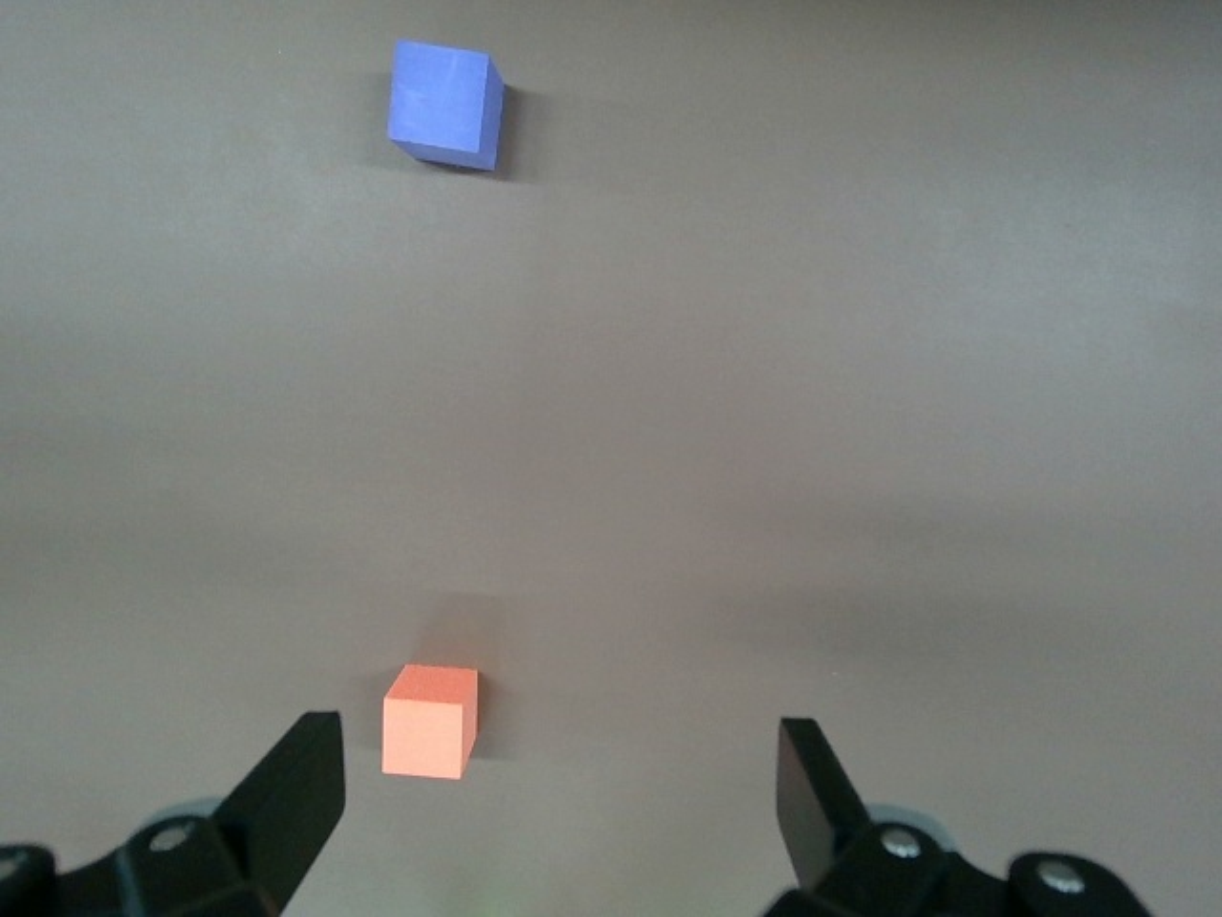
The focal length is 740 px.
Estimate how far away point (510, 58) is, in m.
0.517
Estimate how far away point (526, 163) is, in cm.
53.1
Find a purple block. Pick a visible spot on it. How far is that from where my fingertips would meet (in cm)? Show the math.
Where the fingertips would meet: pixel (567, 730), depth ≈ 16.4 cm
Purple block: pixel (447, 104), depth ≈ 46.6 cm
Ahead = object depth - fingertip depth = 46.6 - 16.4 = 30.2 cm
Right of the fingertips ≈ -9.6 cm
Down from the fingertips ≈ -28.6 cm
Distance = sqrt(ahead^2 + right^2 + down^2) = sqrt(30.2^2 + (-9.6)^2 + (-28.6)^2) = 42.7 cm
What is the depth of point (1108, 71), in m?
0.515
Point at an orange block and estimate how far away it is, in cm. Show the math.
Position in the image: (428, 721)
Opposite edges: (430, 665), (430, 776)
Apparent span = 776 - 665 = 111 px
Real span ≈ 8.4 cm
Distance from the camera = focal length * real span / apparent span = 740 * 8.4 / 111 = 56.0 cm
